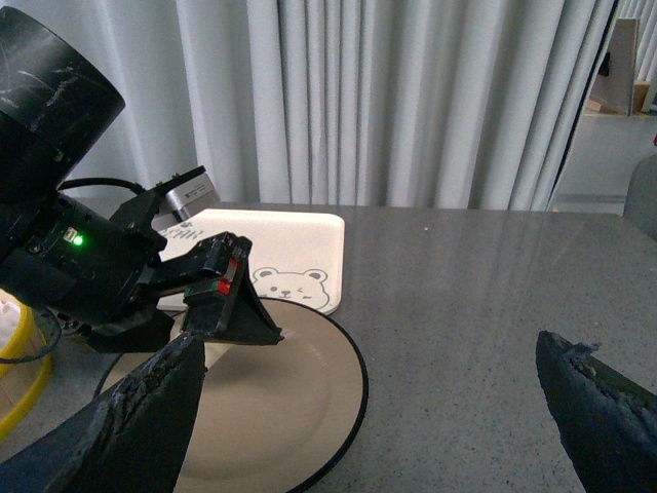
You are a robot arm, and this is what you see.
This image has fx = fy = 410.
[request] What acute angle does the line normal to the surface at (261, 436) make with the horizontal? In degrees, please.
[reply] 88
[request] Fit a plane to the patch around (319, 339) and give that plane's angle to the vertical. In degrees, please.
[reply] 58
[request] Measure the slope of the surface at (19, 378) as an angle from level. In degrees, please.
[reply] 90
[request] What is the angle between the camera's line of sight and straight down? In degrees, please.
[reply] 61
